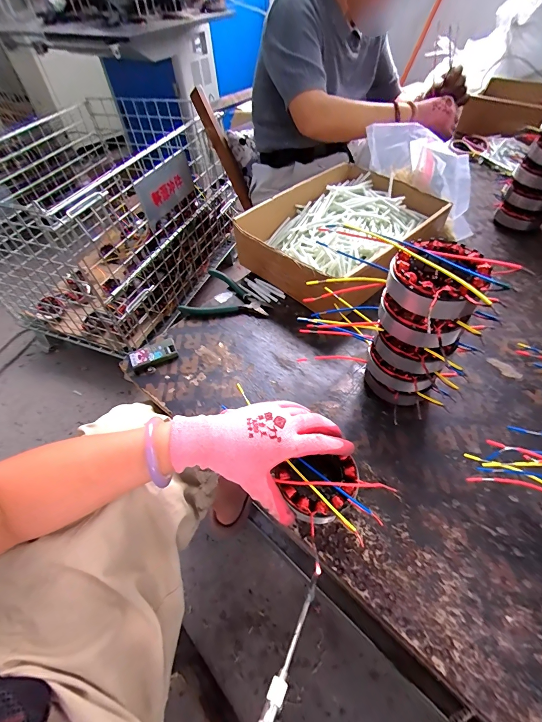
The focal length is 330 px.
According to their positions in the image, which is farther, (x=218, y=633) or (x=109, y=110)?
(x=109, y=110)

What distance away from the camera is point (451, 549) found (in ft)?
1.079

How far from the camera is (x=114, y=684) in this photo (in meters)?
0.332

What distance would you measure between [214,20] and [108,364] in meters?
1.453

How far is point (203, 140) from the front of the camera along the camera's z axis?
1.070 metres

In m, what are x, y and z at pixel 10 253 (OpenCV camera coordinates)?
(-0.835, -0.343, 1.047)

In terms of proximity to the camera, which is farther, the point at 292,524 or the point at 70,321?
the point at 70,321

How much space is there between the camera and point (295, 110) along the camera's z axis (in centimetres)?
72.5

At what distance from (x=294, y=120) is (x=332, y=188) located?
25.1cm

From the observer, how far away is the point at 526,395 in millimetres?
434

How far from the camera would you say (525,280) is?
1.904 feet

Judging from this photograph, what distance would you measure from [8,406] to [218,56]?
1695 mm

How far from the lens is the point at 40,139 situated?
1.252 meters

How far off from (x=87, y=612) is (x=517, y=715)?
389mm

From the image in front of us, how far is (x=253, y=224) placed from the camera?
58.2cm

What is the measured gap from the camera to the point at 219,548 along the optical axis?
834 millimetres

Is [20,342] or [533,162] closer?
[533,162]

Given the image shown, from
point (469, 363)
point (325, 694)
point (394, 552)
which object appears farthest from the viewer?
point (325, 694)

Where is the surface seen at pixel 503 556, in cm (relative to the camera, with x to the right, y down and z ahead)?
(23.0, 19.4, 32.4)

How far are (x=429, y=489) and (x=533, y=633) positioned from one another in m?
0.135

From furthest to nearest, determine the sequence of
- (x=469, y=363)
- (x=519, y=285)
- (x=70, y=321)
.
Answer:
(x=70, y=321)
(x=519, y=285)
(x=469, y=363)

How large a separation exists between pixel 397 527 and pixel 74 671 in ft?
1.120

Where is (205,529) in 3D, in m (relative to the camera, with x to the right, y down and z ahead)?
(-0.172, 0.443, 0.861)
